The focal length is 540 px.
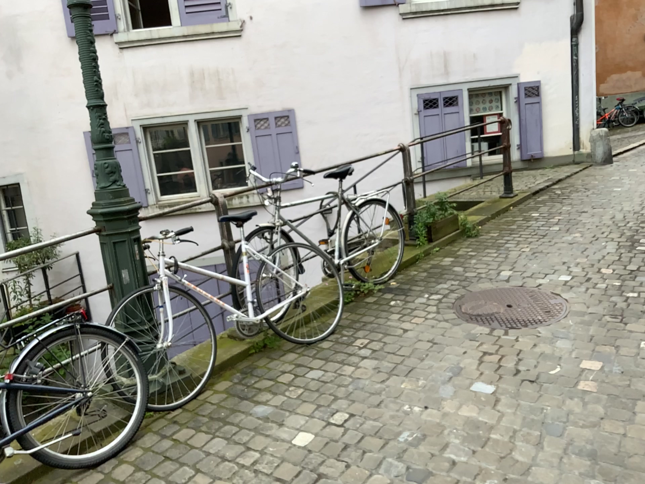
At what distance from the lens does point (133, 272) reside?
2.88 meters

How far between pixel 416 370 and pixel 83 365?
1678mm

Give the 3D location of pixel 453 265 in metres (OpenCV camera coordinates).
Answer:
(1.14, 0.19, 4.51)

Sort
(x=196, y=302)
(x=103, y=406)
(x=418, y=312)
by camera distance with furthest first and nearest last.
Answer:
(x=418, y=312) > (x=196, y=302) > (x=103, y=406)

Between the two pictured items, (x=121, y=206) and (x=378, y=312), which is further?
(x=378, y=312)

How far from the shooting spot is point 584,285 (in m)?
3.68

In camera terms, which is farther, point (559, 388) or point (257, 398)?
point (257, 398)

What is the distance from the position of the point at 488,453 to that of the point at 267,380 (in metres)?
1.30

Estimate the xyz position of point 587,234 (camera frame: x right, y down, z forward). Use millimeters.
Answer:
(2353, -68, 4719)

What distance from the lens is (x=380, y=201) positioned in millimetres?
4180

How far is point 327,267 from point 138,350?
1679 mm

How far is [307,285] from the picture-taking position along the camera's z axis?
12.0 ft

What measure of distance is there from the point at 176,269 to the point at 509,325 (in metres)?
1.99

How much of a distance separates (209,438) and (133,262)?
1.00 metres

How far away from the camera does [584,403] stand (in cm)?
242

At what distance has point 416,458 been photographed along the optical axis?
2223 mm

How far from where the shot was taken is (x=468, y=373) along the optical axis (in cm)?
281

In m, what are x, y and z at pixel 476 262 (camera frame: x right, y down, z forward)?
(1.32, 0.16, 4.48)

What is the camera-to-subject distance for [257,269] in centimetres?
338

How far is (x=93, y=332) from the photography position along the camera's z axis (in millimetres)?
2631

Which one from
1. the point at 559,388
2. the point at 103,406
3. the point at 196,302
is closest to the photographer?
the point at 559,388

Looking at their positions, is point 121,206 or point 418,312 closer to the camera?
point 121,206

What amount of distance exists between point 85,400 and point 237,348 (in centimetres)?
110
